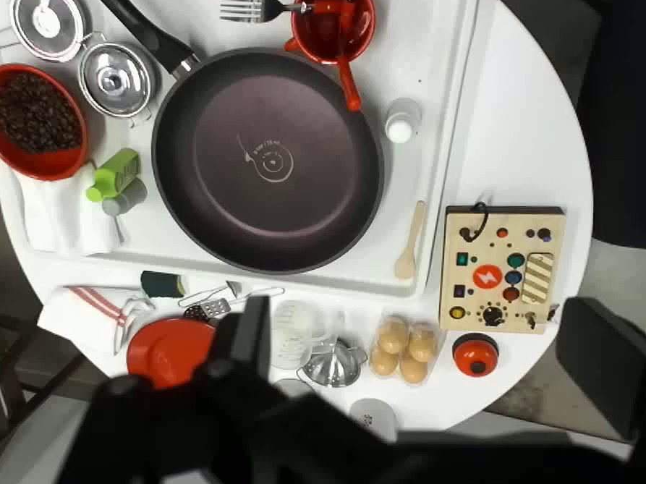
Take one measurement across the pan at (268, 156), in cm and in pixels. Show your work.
True size ≈ 27.5 cm
Edges: (188, 234), (255, 48)
Apparent size = √((255 − 188)² + (234 − 48)²) = 198 px
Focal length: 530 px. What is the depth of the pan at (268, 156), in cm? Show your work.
Distance from the camera = focal length × true size ÷ apparent size = 530 × 27.5 ÷ 198 = 73.6 cm
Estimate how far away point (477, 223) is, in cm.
71.1
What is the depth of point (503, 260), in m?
0.729
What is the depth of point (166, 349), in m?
0.939
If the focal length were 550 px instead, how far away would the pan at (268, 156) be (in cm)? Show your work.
Distance from the camera = focal length × true size ÷ apparent size = 550 × 27.5 ÷ 198 = 76.4 cm
